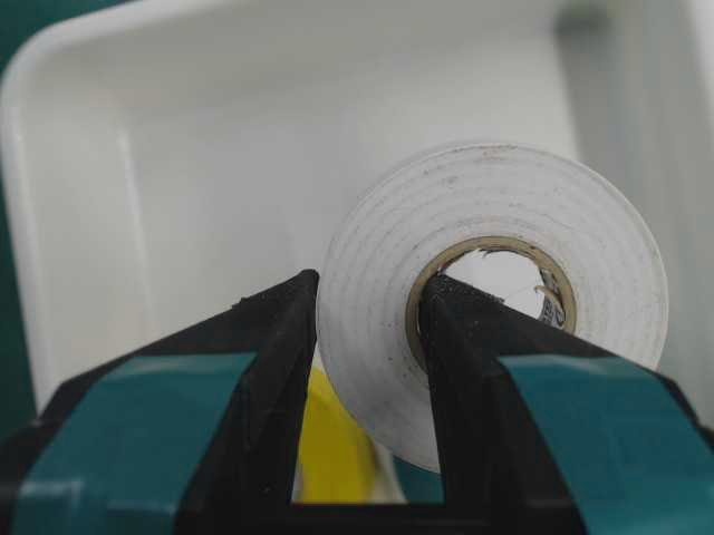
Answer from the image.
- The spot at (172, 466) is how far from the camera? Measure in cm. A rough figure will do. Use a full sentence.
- The camera is separated from the spot at (172, 466) by 7 cm.
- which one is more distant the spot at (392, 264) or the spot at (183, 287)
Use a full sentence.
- Ranking the spot at (392, 264) and the spot at (183, 287) by depth, the farther comes out as the spot at (183, 287).
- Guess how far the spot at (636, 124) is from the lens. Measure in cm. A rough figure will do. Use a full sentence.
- The distance between the lens and the spot at (636, 124) is 21 cm.
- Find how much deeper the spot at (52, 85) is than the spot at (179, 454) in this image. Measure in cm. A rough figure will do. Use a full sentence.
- Subtracting the depth of the spot at (179, 454) from that of the spot at (52, 85) gives 16 cm.
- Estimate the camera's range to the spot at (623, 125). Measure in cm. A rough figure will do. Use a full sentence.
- The spot at (623, 125) is at a depth of 22 cm.
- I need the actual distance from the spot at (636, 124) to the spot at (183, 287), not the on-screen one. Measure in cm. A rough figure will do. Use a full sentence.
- Measured in 3D, the distance from the spot at (636, 124) to the spot at (183, 287) is 16 cm.
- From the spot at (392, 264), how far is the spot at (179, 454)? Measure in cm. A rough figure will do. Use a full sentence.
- The straight-line distance between the spot at (392, 264) and the spot at (179, 454) is 7 cm.
